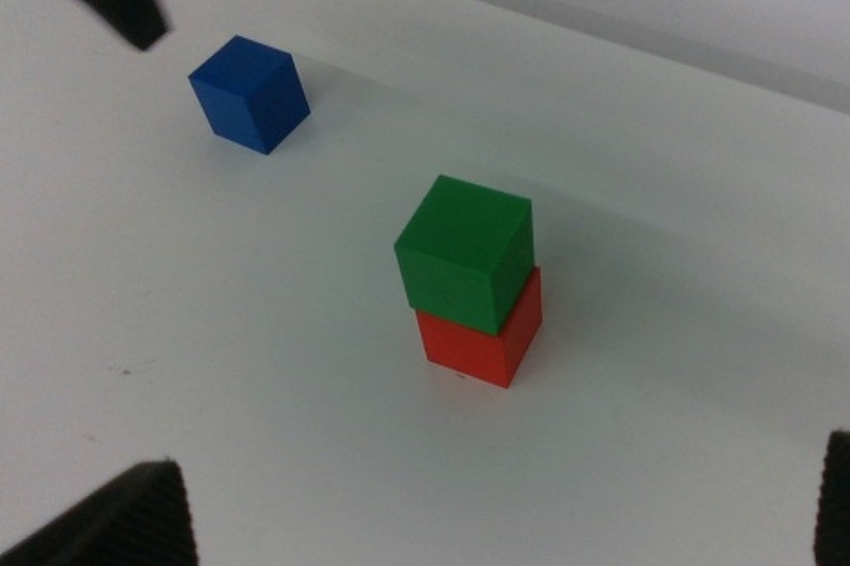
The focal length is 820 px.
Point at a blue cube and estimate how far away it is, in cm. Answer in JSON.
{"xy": [252, 93], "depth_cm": 53.0}
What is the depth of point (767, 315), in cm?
46.0
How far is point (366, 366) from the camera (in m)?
0.458
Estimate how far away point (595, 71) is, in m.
0.579
